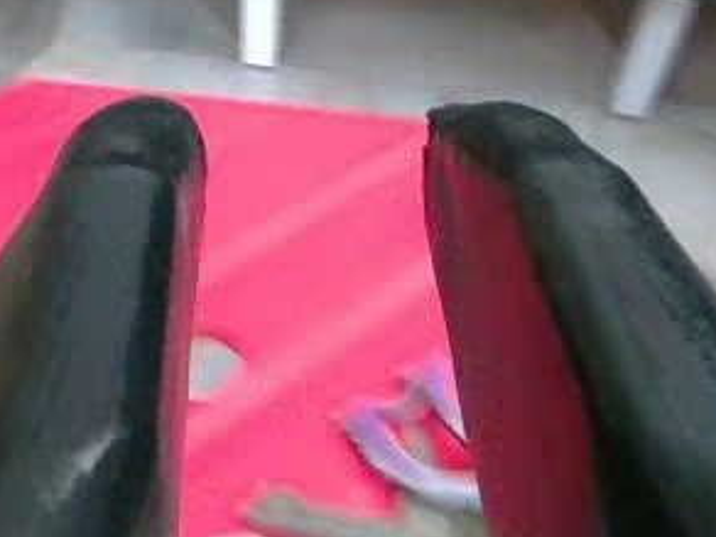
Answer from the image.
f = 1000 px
What's the z-distance of the spot at (633, 239) from the camera? Measure in metres. ~0.070 m.
For this image, determine the depth of the spot at (253, 150). Measure in metres. ~0.390 m.
closest to cam between the spot at (111, 47) and the spot at (609, 315)? The spot at (609, 315).
Please estimate how far the spot at (609, 315) lies from the spot at (253, 150). Measure in metres. ~0.334 m.
Tell me the distance from the viewpoint to the spot at (344, 503). Measure in metres. ~0.300 m.
In this picture, how far from the camera is the spot at (366, 253)? Measure in metres. ~0.364 m.
